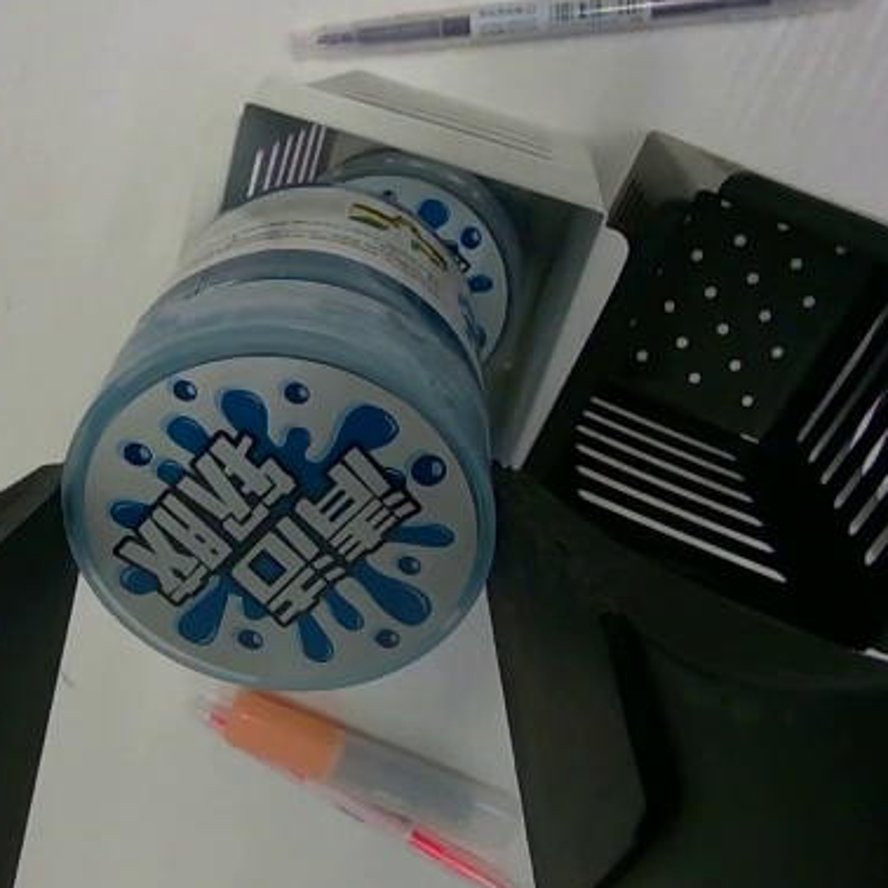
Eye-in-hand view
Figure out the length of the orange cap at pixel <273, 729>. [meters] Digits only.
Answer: 0.045
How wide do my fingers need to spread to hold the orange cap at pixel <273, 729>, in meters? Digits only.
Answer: 0.026
